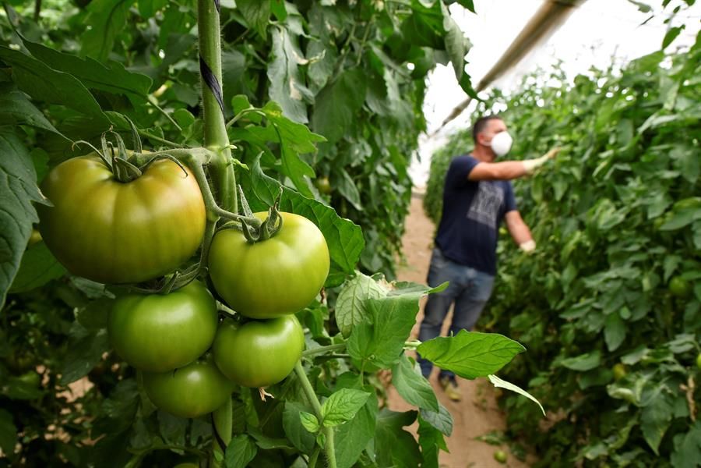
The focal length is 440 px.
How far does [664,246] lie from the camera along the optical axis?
79.6 inches

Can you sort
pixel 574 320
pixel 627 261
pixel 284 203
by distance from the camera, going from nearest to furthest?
pixel 284 203
pixel 627 261
pixel 574 320

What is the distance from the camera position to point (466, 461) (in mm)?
2676

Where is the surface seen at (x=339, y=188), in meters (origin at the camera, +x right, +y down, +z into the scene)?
(-0.04, -0.17, 1.66)

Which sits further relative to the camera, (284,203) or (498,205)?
(498,205)

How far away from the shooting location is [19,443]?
59.1 inches

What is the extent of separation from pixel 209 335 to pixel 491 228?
9.41 feet

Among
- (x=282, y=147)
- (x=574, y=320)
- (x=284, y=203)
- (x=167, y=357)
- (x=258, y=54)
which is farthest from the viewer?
(x=574, y=320)

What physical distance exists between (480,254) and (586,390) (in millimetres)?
1057

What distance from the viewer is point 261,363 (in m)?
0.43

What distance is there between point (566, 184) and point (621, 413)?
4.77 ft

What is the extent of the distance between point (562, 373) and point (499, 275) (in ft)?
5.05

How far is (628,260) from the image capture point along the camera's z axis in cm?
206

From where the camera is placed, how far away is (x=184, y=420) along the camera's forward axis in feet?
2.55

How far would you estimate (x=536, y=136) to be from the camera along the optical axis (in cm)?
360

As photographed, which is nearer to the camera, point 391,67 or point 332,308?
point 391,67

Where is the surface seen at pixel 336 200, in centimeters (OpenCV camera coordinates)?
(-6, -15, 199)

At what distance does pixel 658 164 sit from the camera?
6.88 ft

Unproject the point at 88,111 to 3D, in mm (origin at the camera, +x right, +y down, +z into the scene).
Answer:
(-258, -121, 438)

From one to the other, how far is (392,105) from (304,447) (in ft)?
3.49

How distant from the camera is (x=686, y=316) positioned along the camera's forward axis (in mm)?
1789

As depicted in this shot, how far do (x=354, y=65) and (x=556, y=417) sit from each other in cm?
277

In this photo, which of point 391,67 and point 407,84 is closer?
point 391,67
